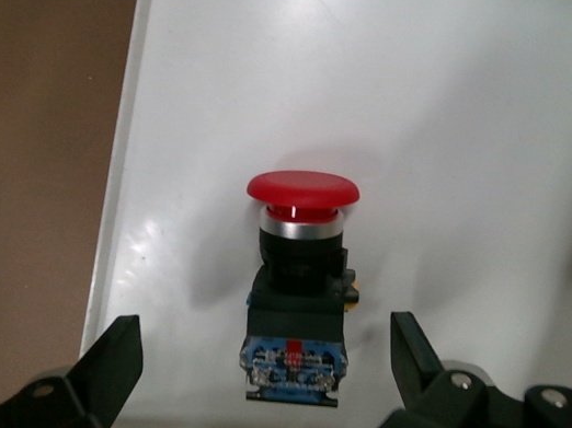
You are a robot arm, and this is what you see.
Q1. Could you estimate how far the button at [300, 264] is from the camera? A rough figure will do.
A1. About 7 inches.

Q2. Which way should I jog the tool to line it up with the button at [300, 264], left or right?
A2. Right.

